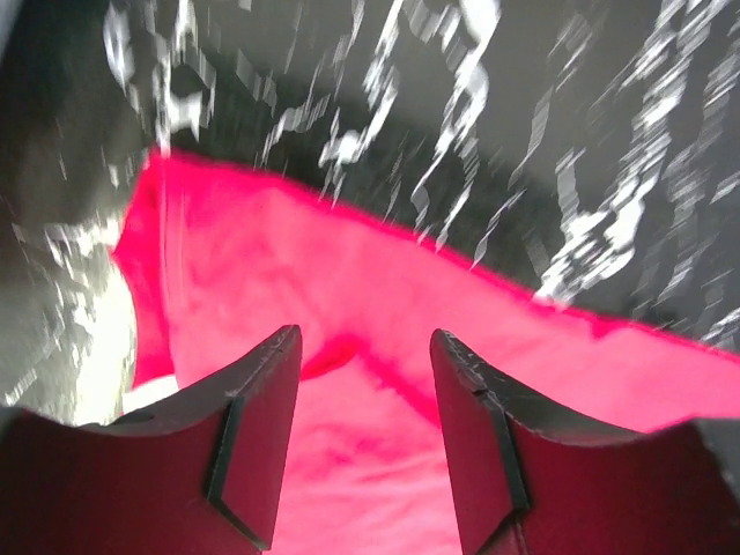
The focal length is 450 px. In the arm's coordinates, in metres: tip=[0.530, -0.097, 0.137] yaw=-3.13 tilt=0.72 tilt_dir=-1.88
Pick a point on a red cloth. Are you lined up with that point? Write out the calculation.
Red cloth: at (229, 253)
Where the gripper would land if lowered straight down: (316, 280)
Error right in the picture ≈ -0.046 m
Error up in the picture ≈ 0.017 m
Picture right, in the arm's axes = (cos(yaw), sin(yaw)) = (cos(-3.13), sin(-3.13)) = (-1.000, -0.012)
Picture up, in the arm's axes = (-sin(yaw), cos(yaw)) = (0.012, -1.000)
Move = error right · picture right + error up · picture up = -0.046 · (-1.000, -0.012) + 0.017 · (0.012, -1.000) = (0.046, -0.016) m
New position = tip + move = (0.530, -0.097) + (0.046, -0.016) = (0.576, -0.113) m
Distance to move = √(0.046² + (-0.016)²) = 0.049 m
Lined up (within 0.02 m)? 0.049 ≥ 0.02, so no
